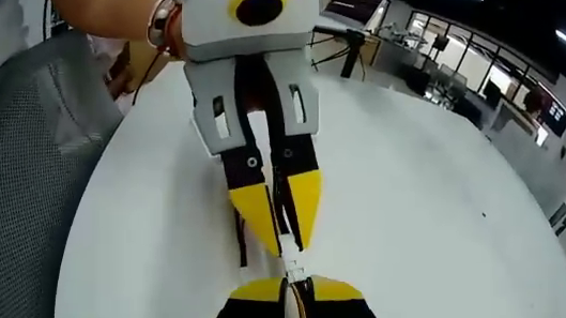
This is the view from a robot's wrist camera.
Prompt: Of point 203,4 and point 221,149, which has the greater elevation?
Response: point 203,4

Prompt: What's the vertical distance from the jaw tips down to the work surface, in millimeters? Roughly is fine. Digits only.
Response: 53

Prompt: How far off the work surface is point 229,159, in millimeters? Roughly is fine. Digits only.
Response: 91

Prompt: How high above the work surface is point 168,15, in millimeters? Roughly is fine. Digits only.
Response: 159

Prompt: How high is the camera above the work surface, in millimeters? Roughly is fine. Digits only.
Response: 175

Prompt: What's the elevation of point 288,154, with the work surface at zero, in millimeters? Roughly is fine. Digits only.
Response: 95

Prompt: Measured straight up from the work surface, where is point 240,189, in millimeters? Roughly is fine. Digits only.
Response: 81

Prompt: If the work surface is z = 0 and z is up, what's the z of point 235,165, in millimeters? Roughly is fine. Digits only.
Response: 89

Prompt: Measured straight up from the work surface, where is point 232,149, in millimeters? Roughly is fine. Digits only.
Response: 95

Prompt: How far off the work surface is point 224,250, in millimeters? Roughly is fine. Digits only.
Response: 0

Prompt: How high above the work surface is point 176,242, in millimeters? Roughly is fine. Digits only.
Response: 0

